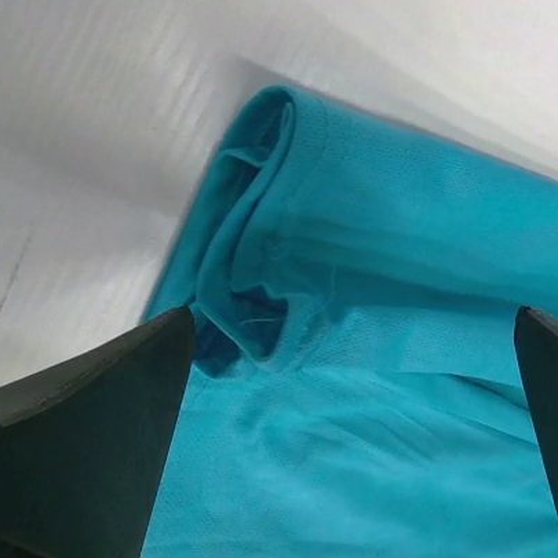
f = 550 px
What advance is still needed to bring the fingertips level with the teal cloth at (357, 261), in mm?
39 mm
